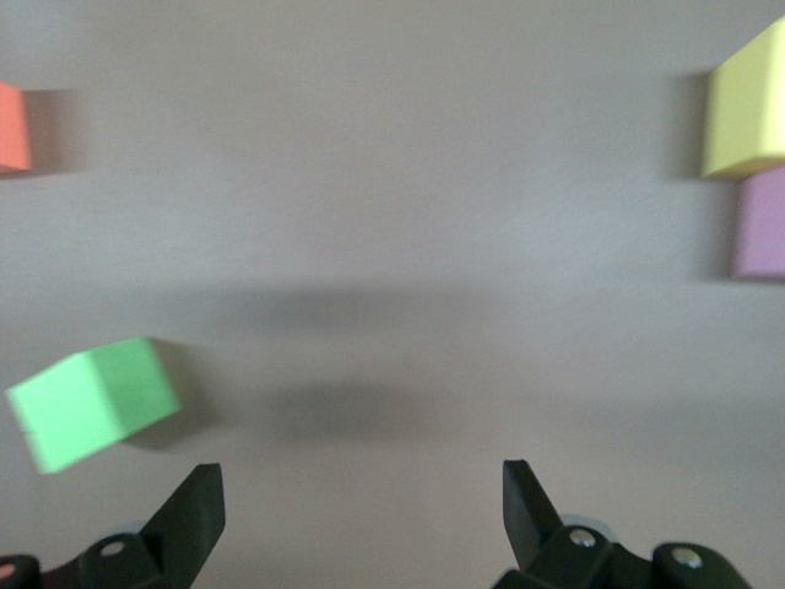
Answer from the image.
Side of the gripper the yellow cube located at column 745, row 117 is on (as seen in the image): right
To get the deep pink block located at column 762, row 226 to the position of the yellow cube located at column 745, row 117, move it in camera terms 0.038 metres to the left, 0.051 metres up and 0.038 metres back.
